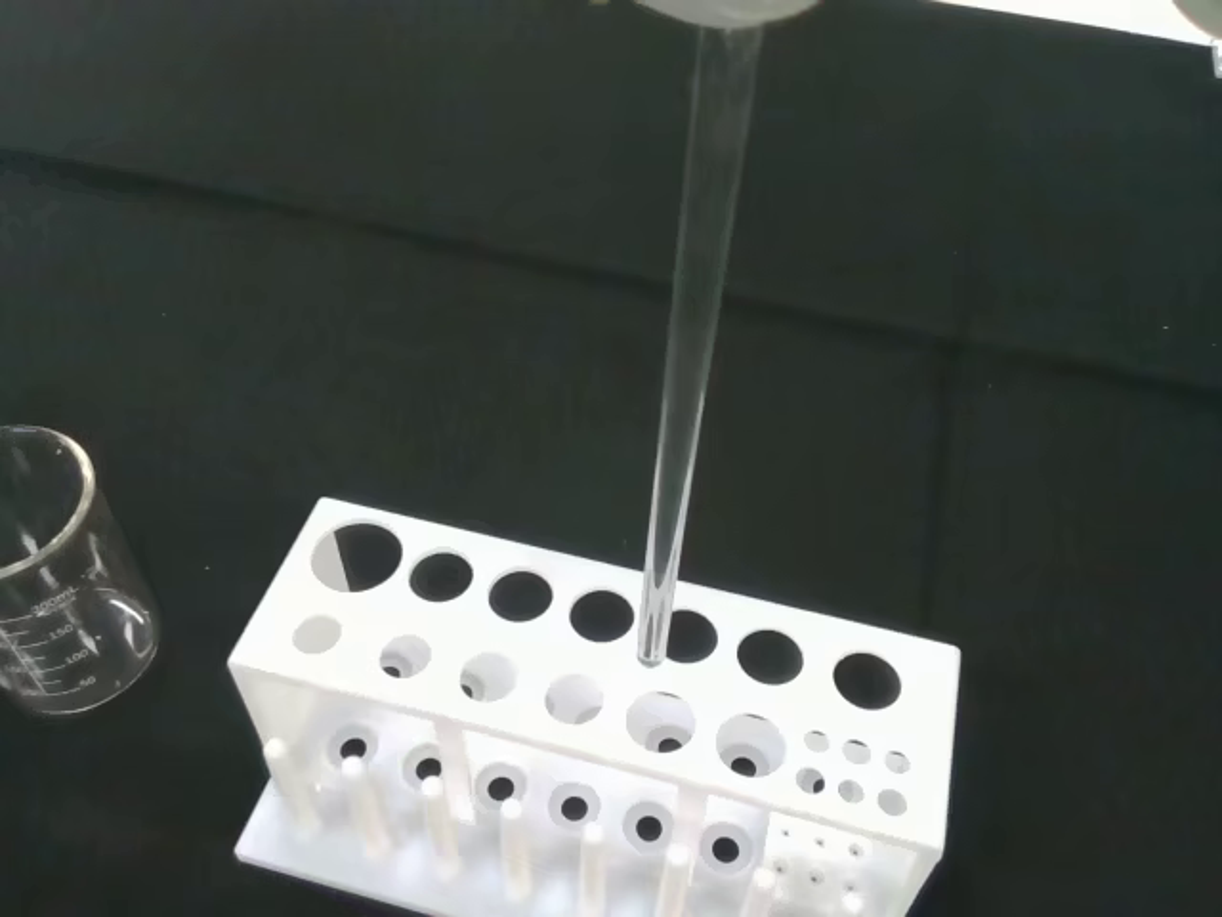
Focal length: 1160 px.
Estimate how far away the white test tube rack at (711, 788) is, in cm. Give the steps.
Actual size ≈ 22.9 cm
Edge pixels: (231, 672), (941, 838)
Size in pixels = √((941 − 231)² + (838 − 672)²) = 729 px
Depth = focal length × actual size ÷ size in pixels = 1160 × 22.9 ÷ 729 = 36.4 cm
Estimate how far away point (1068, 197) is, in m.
0.699
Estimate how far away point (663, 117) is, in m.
0.742
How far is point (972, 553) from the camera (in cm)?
52.9
